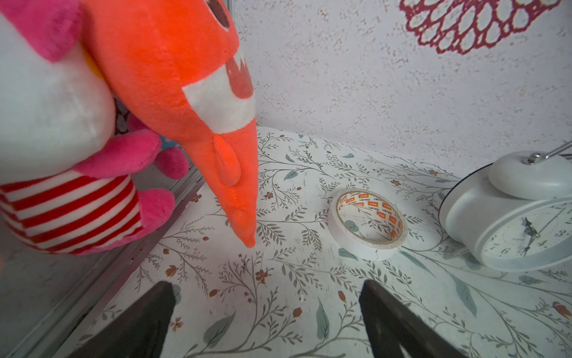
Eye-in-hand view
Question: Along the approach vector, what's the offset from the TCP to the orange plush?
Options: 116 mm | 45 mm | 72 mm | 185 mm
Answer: 45 mm

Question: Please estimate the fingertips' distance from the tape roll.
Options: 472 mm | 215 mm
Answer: 215 mm

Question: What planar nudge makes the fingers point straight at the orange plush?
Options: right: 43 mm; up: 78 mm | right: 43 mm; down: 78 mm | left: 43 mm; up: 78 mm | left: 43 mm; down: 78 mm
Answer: left: 43 mm; up: 78 mm

